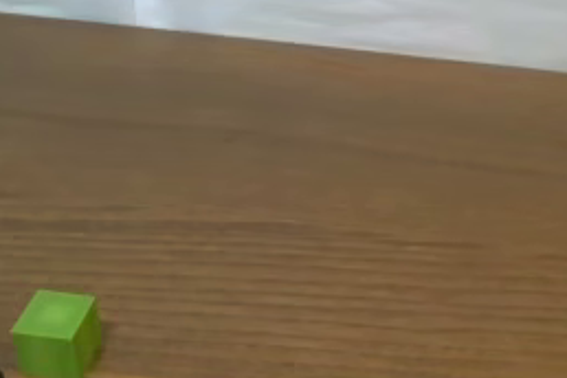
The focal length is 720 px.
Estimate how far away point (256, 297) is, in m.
0.357
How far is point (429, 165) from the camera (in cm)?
47.5
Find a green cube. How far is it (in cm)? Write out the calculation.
Location: (58, 335)
Endpoints: (14, 336), (99, 336)
Size in the image = 99 − 14 = 85 px
Real size ≈ 3.4 cm
Distance from the camera = focal length × real size / size in the image = 720 × 3.4 / 85 = 28.8 cm
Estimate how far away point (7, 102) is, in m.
0.499
